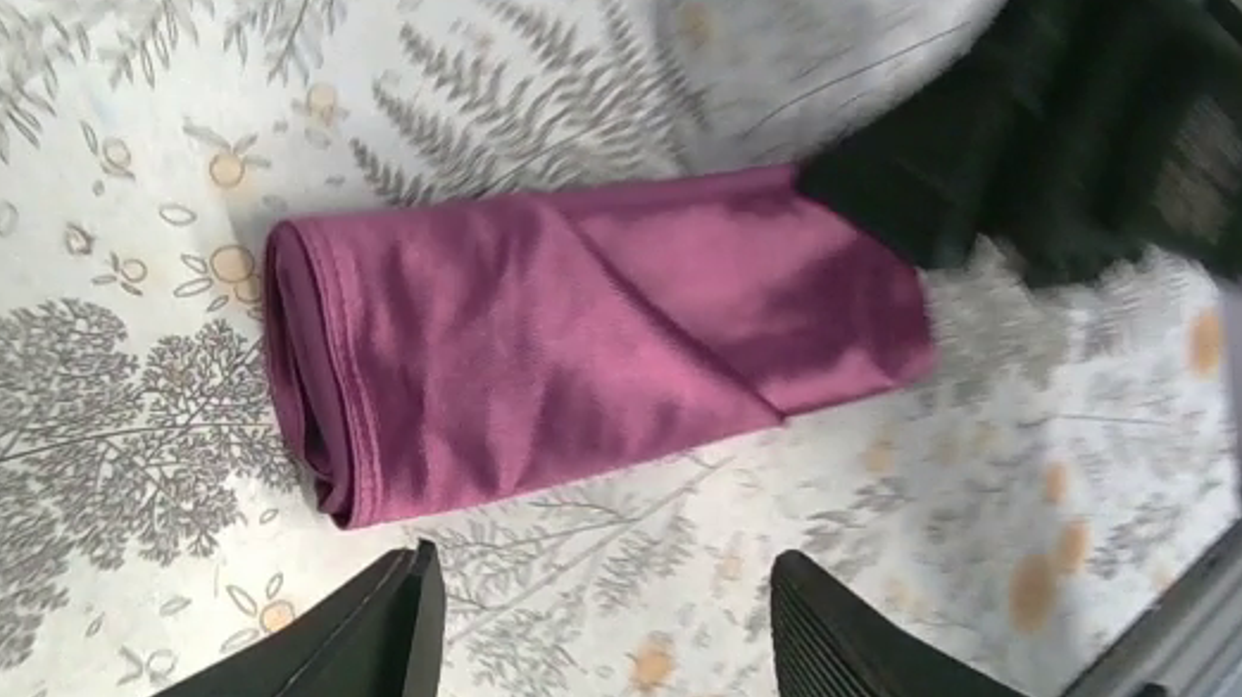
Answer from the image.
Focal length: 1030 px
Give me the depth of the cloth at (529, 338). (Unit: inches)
12.0
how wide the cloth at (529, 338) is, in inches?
3.4
